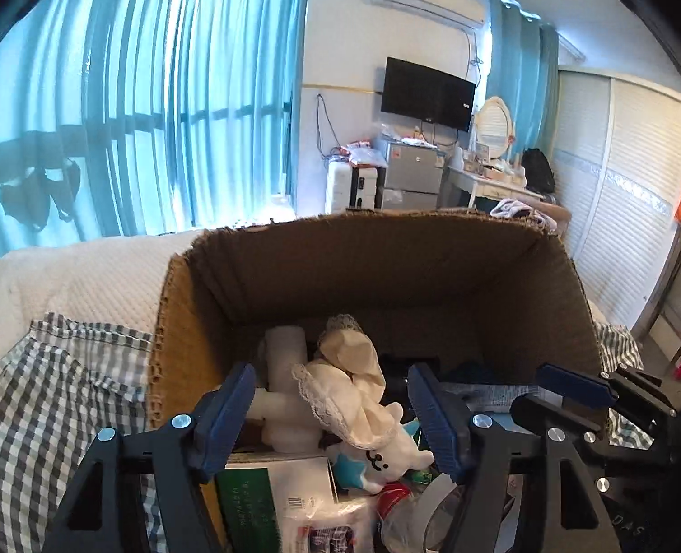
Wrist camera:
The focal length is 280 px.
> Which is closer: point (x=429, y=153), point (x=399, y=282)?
point (x=399, y=282)
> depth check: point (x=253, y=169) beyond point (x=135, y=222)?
yes
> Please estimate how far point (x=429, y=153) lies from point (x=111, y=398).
approx. 1.85 meters
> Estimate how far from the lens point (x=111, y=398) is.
approx. 0.19 meters
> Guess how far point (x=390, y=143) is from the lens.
approx. 1.53 meters
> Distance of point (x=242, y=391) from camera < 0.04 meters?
no
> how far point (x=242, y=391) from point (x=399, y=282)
approx. 0.16 meters
